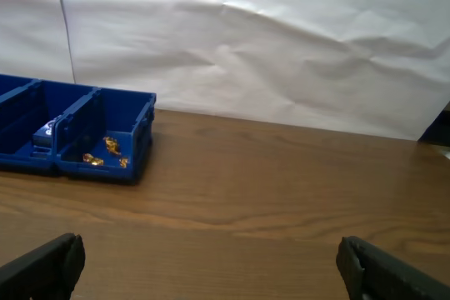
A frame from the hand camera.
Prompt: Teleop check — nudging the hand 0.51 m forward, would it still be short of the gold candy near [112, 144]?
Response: Nope

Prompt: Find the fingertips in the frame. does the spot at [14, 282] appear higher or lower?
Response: Lower

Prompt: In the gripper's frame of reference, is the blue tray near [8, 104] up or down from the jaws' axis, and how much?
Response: Down: 0.047 m

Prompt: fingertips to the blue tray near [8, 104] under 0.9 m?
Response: Yep

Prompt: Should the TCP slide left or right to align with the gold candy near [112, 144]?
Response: Left

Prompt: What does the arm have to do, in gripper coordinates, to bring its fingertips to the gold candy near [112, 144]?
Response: Left: 0.169 m / down: 0.122 m / forward: 0.314 m

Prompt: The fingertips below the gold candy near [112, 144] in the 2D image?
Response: Yep

